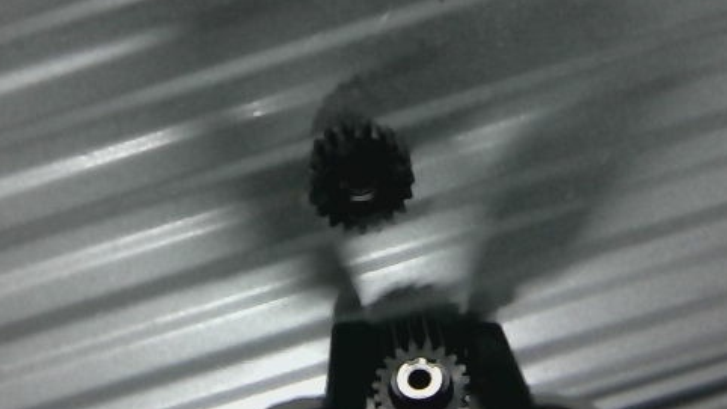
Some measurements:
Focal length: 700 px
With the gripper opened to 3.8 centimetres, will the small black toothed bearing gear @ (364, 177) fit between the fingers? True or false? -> true
